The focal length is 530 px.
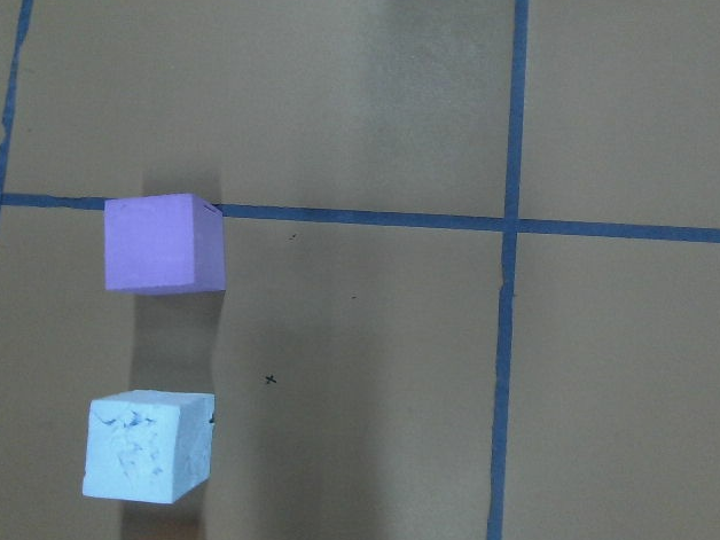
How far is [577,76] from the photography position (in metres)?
0.392

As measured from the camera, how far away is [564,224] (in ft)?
1.251

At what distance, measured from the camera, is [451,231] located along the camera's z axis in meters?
0.386

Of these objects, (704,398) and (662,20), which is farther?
(662,20)

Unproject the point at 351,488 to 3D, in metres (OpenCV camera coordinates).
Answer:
(-0.006, 0.154, 0.372)

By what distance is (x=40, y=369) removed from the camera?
1.304ft

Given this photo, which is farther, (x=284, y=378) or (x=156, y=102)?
(x=156, y=102)

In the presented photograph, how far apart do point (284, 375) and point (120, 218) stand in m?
0.154

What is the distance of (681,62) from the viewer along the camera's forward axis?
387 mm

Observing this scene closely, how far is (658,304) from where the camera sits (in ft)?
1.214

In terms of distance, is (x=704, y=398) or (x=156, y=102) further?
(x=156, y=102)

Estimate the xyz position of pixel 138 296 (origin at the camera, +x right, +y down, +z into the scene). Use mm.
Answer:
(-167, 20, 398)

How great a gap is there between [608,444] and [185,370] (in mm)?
303

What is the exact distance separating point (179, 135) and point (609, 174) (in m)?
0.322

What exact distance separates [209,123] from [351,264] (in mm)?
156

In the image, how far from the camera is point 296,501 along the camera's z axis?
37.4 cm

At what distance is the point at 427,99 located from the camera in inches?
15.68

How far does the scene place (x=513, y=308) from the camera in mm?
377

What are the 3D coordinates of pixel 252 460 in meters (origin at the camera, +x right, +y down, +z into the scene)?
(-0.077, 0.136, 0.379)

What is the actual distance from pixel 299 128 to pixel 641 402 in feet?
1.028

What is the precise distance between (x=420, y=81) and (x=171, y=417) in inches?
11.55
